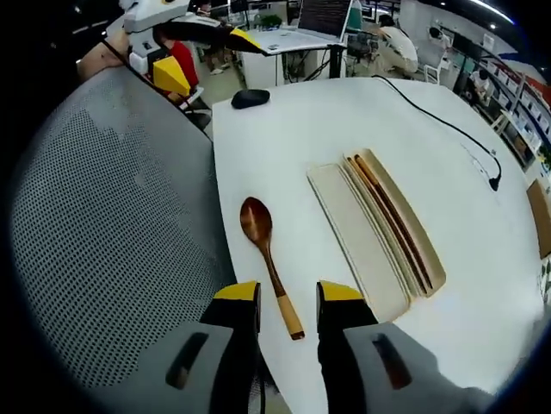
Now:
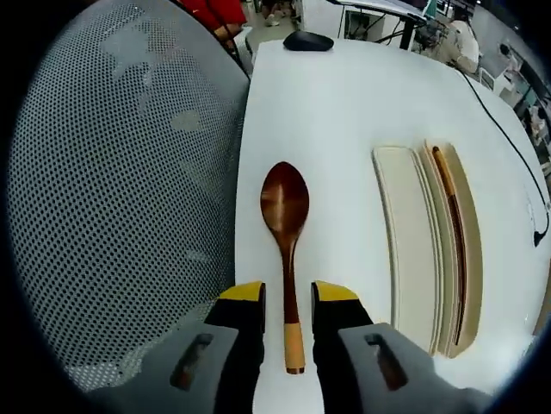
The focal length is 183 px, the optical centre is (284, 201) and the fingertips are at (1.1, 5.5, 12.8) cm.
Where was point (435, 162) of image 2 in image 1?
[357, 166]
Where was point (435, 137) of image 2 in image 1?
[355, 147]
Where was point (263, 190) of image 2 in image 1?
[240, 217]
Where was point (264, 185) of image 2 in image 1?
[241, 214]
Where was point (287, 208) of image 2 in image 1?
[259, 225]
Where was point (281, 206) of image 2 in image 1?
[254, 225]
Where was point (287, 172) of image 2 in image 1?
[253, 203]
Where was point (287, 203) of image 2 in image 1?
[257, 222]
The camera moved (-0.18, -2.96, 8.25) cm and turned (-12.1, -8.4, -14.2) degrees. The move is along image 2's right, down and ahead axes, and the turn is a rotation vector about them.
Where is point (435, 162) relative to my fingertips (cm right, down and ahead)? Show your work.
Same point in image 1: (357, 166)
Lens distortion: too large to triangulate
Depth by eye ≈ 14.7 cm
Right of the camera ≈ 16.6 cm
Down from the camera ≈ -4.3 cm
From the fingertips = (right, down, depth) − fingertips = (16.6, -4.3, 14.7) − (1.1, 5.5, 12.8) = (15.5, -9.8, 1.9) cm
Is that point where the fingertips would close? no
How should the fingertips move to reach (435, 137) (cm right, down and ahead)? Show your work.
Same point in image 1: (355, 147)
Lens distortion: too large to triangulate
Depth by eye ≈ 16.8 cm
Right of the camera ≈ 19.8 cm
Down from the camera ≈ -8.4 cm
From the fingertips = (right, down, depth) − fingertips = (19.8, -8.4, 16.8) − (1.1, 5.5, 12.8) = (18.7, -13.9, 4.0) cm
Is that point where the fingertips would close? no
